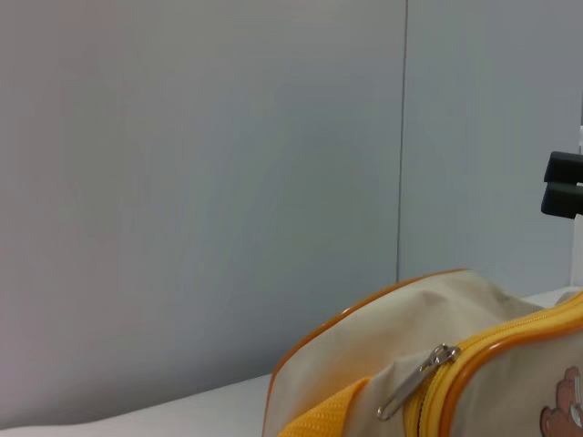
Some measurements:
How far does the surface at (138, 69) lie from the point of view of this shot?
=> 441 millimetres.
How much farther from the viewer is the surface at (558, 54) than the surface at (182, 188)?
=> That's about 356 millimetres.
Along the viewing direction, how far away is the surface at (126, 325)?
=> 459 millimetres.
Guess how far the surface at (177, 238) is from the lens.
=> I'd estimate 477 millimetres.
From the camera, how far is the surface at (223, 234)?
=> I'd estimate 505 millimetres.
